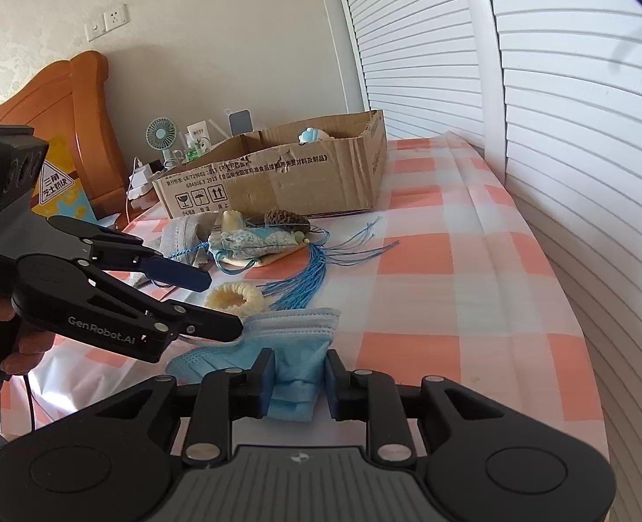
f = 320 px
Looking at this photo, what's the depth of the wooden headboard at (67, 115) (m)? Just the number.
0.755
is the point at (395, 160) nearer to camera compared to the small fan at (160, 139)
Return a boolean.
true
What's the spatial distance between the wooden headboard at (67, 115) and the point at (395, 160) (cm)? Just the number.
105.0
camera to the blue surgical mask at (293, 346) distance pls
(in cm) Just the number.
13.4
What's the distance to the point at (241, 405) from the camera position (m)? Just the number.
0.082
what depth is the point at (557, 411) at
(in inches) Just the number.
4.5
